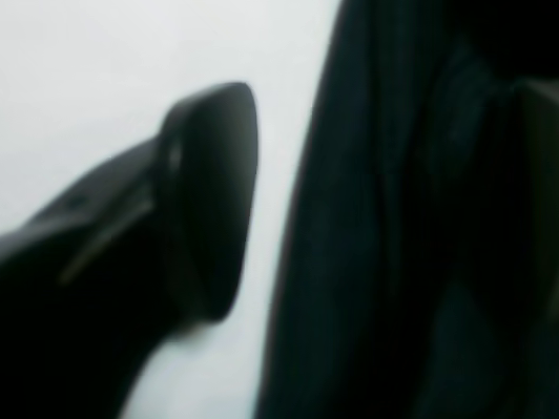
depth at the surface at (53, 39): 0.100 meters.
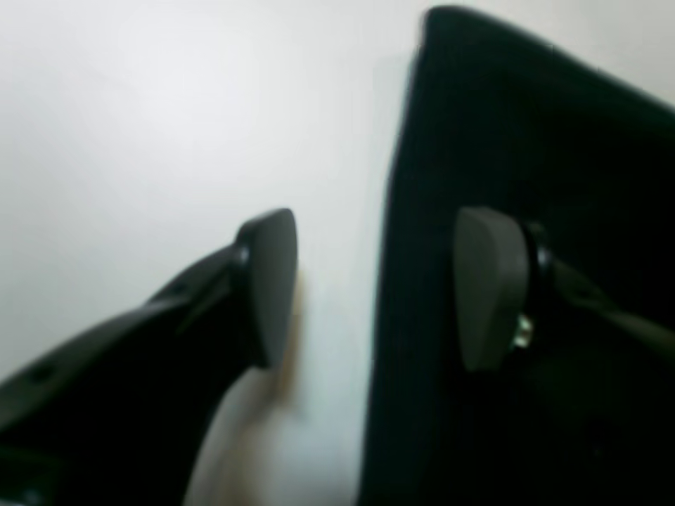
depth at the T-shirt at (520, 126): 0.148 meters.
